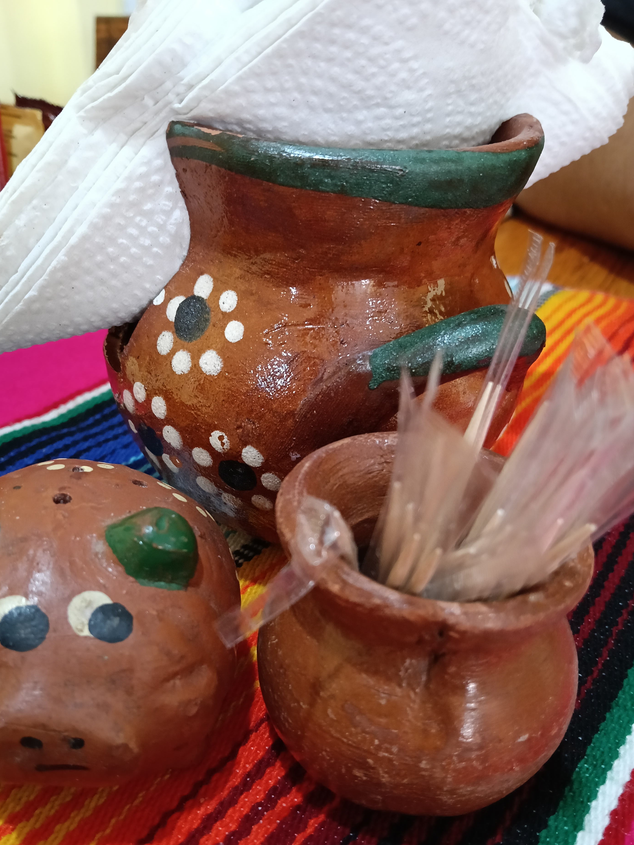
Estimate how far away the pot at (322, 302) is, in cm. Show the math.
Edge pixels: (109, 330), (499, 330)
True size ≈ 10.5 cm
Apparent size = 499 - 109 = 390 px
Focal length ≈ 730 px
Depth = focal length * true size / apparent size = 730 * 10.5 / 390 = 19.7 cm
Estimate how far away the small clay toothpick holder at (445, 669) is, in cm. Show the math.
Edge pixels: (395, 432), (395, 811)
True size ≈ 7.3 cm
Apparent size = 811 - 432 = 379 px
Depth = focal length * true size / apparent size = 730 * 7.3 / 379 = 14.1 cm
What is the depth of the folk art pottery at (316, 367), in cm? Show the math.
Edge pixels: (108, 330), (498, 330)
True size ≈ 10.5 cm
Apparent size = 498 - 108 = 390 px
Depth = focal length * true size / apparent size = 730 * 10.5 / 390 = 19.7 cm
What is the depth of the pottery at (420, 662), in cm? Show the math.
Edge pixels: (396, 432), (396, 811)
True size ≈ 7.3 cm
Apparent size = 811 - 432 = 379 px
Depth = focal length * true size / apparent size = 730 * 7.3 / 379 = 14.1 cm
